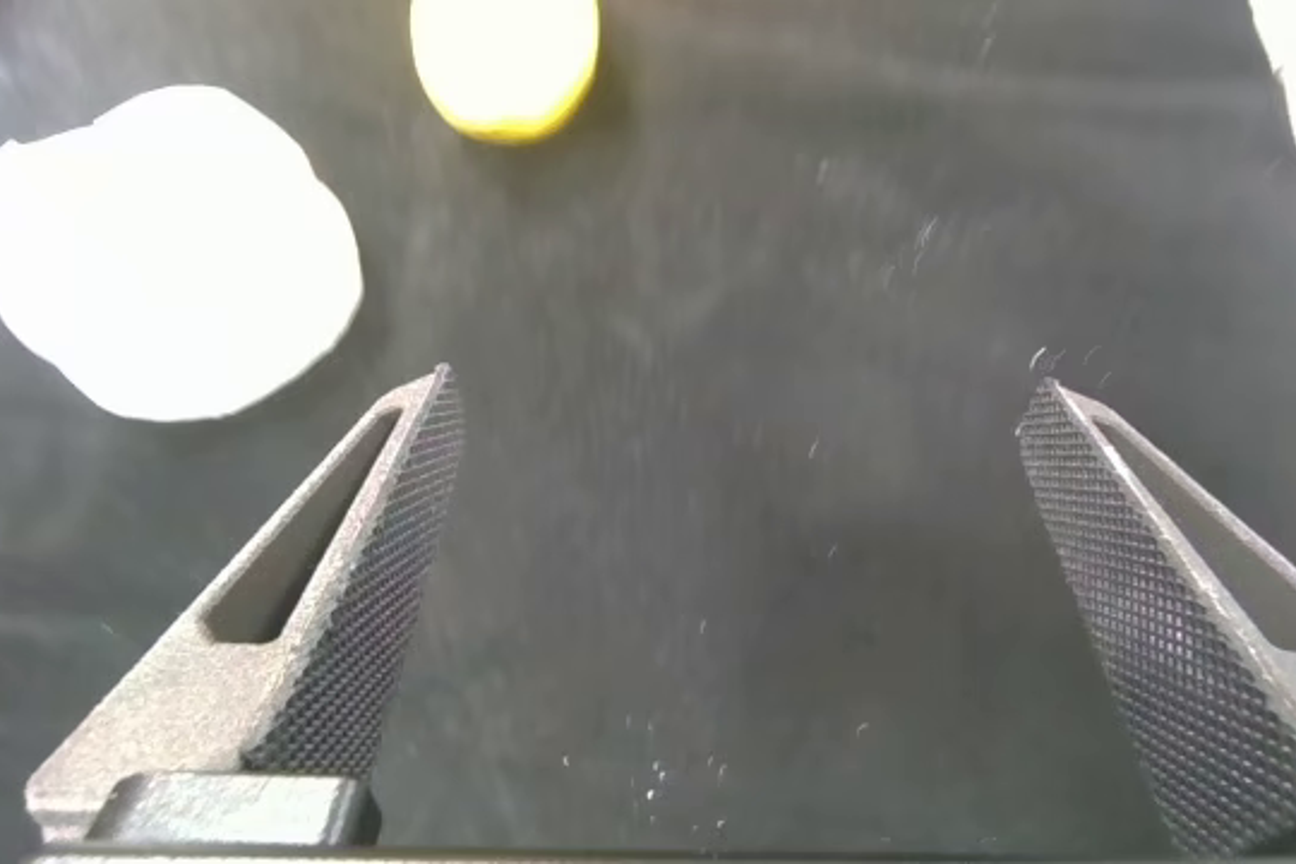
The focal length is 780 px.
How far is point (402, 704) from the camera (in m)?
0.222
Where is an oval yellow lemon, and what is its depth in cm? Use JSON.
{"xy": [505, 51], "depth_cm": 26.8}
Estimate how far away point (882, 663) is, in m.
0.231
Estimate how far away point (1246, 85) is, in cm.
32.5
